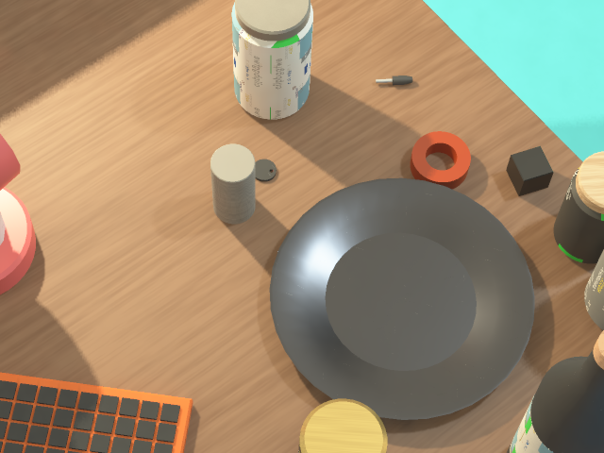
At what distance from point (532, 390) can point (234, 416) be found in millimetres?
281

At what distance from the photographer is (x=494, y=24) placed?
2368 mm

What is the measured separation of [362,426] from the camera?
1171 mm

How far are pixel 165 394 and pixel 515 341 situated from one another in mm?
332

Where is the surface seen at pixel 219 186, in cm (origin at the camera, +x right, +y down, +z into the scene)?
(-7.8, -3.8, 132.0)

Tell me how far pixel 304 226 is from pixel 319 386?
0.551 feet

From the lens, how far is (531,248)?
54.16 inches

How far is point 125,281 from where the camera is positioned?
53.07 inches

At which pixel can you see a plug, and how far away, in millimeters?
(396, 80), 1453 millimeters

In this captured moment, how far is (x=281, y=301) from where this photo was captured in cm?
132.4

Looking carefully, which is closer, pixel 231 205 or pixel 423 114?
pixel 231 205

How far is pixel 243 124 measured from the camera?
1434mm

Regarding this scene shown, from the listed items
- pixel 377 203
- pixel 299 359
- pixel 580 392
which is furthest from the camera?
pixel 377 203

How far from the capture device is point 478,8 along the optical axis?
7.814ft

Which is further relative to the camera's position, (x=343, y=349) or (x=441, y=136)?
(x=441, y=136)

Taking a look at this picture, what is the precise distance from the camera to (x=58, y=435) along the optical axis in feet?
4.124

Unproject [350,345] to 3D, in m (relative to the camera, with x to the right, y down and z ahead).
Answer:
(0.046, 0.113, 1.319)

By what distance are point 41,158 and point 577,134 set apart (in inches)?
44.09
